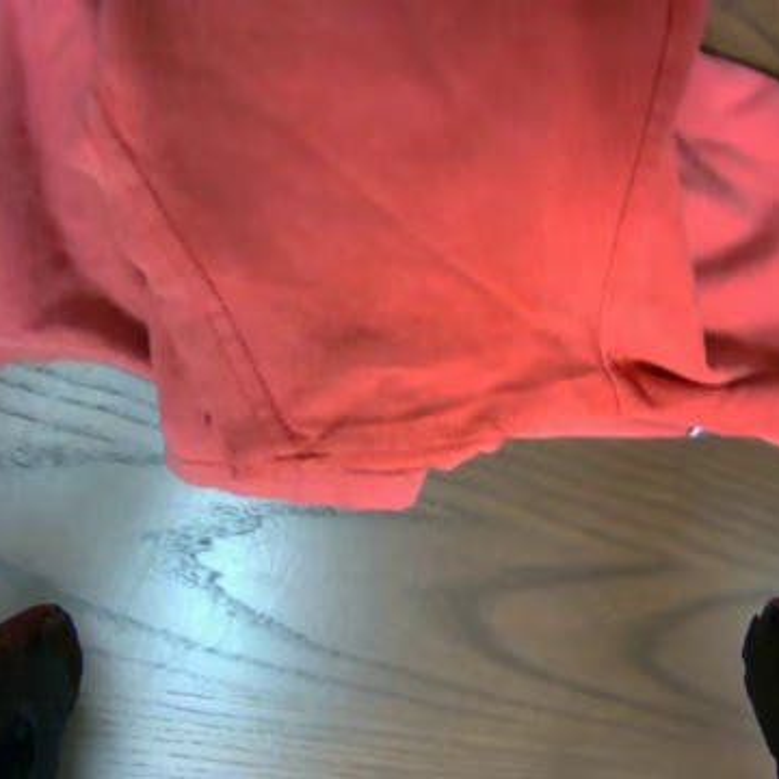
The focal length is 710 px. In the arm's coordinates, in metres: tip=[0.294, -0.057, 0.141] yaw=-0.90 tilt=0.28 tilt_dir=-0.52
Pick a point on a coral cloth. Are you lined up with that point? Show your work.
Coral cloth: at (440, 228)
Where the gripper would land: (304, 364)
Gap right in the picture ≈ 0.038 m
Gap up in the picture ≈ 0.040 m
Picture right, in the arm's axes = (cos(yaw), sin(yaw)) = (cos(-0.90), sin(-0.90)) = (0.622, -0.783)
Picture up, in the arm's axes = (-sin(yaw), cos(yaw)) = (0.783, 0.622)
Move = gap right × picture right + gap up × picture up = 0.038 × (0.622, -0.783) + 0.040 × (0.783, 0.622) = (0.055, -0.005) m
Target = tip + move = (0.294, -0.057) + (0.055, -0.005) = (0.349, -0.062) m
Length of the move = √(0.055² + (-0.005)²) = 0.055 m
Lined up (within 0.02 m)? 0.055 ≥ 0.02, so no
